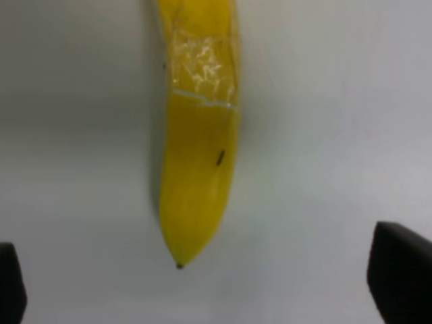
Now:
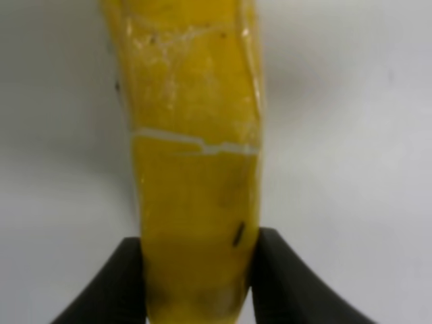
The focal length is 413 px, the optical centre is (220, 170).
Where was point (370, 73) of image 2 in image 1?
[324, 76]
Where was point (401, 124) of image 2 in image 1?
[353, 114]
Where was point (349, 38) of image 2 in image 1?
[307, 51]
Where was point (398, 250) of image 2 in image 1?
[364, 220]
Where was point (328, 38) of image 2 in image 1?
[291, 51]
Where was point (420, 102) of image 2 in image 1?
[365, 96]
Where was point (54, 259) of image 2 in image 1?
[87, 238]
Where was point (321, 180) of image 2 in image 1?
[296, 162]
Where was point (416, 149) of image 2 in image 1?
[367, 134]
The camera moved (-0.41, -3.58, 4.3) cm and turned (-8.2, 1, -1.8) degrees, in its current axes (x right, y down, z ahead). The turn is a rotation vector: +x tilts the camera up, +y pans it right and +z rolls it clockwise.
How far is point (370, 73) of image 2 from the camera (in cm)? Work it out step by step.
Same point in image 1: (324, 76)
Lens distortion: small
With the camera's turn undone = (324, 76) rotated by (8.2, -1, 1.8) degrees = (325, 15)
Parallax in y = 15 − 73 = -58 px
Pixels from centre = 15 − 170 = -155 px
Depth = (focal length × move down − pixels from centre × move ahead) ÷ parallax = (413 × (-3.58) − (-155) × 4.3) ÷ (-58) = (-1478.54 − (-666.5)) ÷ (-58) = -812.04 ÷ (-58) = 14.0 cm
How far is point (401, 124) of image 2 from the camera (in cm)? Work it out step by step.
Same point in image 1: (353, 114)
Lens distortion: small
With the camera's turn undone = (353, 114) rotated by (8.2, -1, 1.8) degrees = (352, 57)
Parallax in y = 57 − 124 = -67 px
Pixels from centre = 57 − 170 = -113 px
Depth = (focal length × move down − pixels from centre × move ahead) ÷ parallax = (413 × (-3.58) − (-113) × 4.3) ÷ (-67) = (-1478.54 − (-485.9)) ÷ (-67) = -992.64 ÷ (-67) = 14.8 cm
